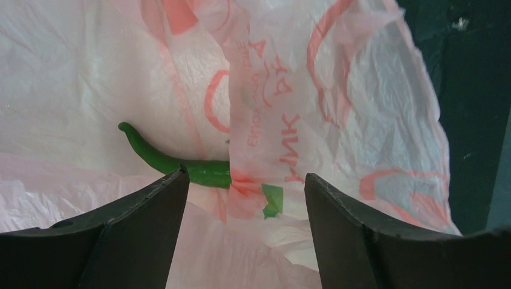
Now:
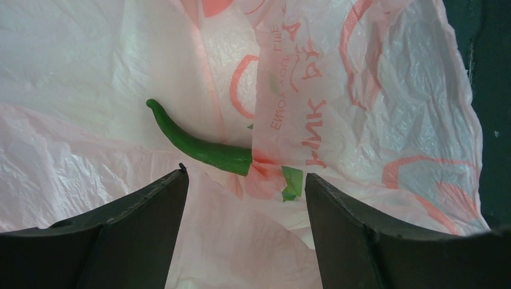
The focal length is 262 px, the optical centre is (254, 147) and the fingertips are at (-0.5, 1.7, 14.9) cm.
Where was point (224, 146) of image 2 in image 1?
[203, 162]
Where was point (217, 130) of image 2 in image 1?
[194, 147]
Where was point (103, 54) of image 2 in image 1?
[67, 80]
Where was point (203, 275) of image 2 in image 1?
out of view
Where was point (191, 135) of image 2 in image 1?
[167, 155]
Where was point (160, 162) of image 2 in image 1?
[129, 188]
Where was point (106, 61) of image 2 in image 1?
[71, 87]
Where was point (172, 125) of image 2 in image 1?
[147, 146]
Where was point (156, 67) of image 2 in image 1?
[126, 88]
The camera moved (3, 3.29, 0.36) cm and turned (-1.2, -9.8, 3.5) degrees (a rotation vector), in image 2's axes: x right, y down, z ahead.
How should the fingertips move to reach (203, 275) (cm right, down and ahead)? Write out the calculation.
In image 1: out of view, so can't triangulate
Depth by eye: about 33.5 cm
Right of the camera = (x - centre x) * depth / focal length = (203 - 254) * 33.5 / 262 = -6.5 cm
Down from the camera = (y - centre y) * depth / focal length = (275 - 147) * 33.5 / 262 = 16.4 cm
Offset = (right, down, depth) - fingertips = (-6.5, 16.4, 33.5) - (-0.5, 1.7, 14.9) = (-6.0, 14.7, 18.6) cm
Between the fingers? no
